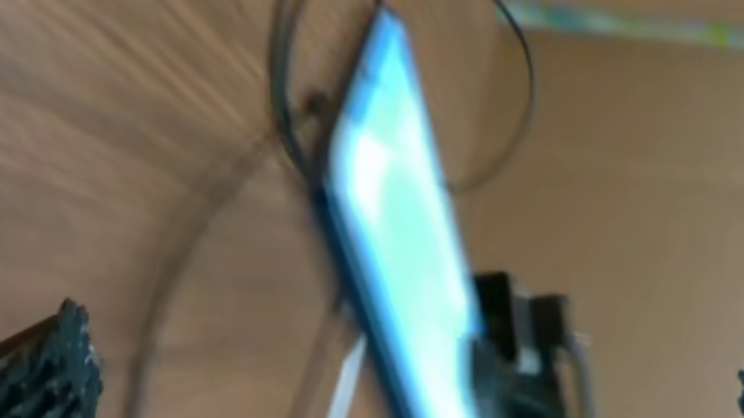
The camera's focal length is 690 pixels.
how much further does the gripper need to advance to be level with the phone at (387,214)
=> 0.051 metres along the approach axis.
